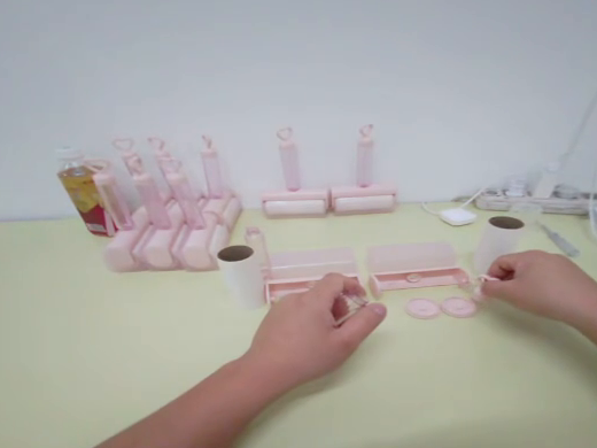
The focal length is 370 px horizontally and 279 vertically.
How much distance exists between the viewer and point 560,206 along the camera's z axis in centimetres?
63.6

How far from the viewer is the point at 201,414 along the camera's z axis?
9.26 inches

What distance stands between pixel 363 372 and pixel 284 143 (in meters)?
0.460

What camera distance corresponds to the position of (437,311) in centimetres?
41.1

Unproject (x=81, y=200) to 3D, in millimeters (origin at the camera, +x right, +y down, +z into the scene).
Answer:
(-343, -46, 630)

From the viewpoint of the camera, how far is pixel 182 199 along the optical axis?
1.793 feet

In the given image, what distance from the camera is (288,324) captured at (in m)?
0.273

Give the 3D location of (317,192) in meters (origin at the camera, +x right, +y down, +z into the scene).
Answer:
(0.035, -0.071, 0.670)

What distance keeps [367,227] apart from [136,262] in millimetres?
357

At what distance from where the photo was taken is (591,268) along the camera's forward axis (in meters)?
0.475

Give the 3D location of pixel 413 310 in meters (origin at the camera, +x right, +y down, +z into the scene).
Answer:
(0.134, 0.132, 0.413)

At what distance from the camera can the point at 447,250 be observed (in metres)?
0.517

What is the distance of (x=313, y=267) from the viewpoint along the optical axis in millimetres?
492

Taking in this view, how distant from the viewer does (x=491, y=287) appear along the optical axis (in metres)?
0.372
